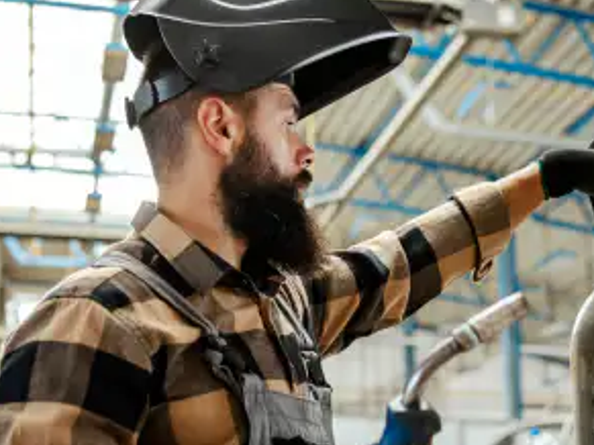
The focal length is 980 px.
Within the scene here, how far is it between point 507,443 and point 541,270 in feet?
23.1

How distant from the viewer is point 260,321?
4.53ft

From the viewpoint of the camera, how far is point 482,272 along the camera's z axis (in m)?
1.85

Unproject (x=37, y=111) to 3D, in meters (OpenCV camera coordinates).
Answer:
(-2.48, -1.07, 9.29)

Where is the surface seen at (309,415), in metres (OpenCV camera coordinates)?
(0.02, 0.26, 1.30)

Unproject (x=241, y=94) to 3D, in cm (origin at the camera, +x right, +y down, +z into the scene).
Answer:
(-8, -18, 138)

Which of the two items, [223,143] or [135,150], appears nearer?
[223,143]

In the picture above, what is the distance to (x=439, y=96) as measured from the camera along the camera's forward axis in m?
9.88

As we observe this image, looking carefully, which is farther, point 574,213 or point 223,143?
point 574,213

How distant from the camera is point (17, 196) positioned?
11.7 meters

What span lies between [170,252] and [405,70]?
728 centimetres

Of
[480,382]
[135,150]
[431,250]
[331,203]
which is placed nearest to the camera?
[431,250]

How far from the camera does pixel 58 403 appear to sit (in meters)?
1.08

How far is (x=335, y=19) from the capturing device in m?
1.40

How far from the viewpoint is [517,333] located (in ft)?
37.2

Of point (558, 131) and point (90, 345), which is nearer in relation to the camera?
point (90, 345)

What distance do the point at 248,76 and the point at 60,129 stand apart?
8770 mm

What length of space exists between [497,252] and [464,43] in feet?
9.36

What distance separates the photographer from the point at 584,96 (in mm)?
9701

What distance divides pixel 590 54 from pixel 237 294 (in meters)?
8.22

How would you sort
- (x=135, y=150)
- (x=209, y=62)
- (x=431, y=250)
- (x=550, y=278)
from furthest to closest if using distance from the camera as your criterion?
(x=550, y=278) → (x=135, y=150) → (x=431, y=250) → (x=209, y=62)

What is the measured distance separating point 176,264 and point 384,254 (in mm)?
487

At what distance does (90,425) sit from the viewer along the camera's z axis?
1.09m
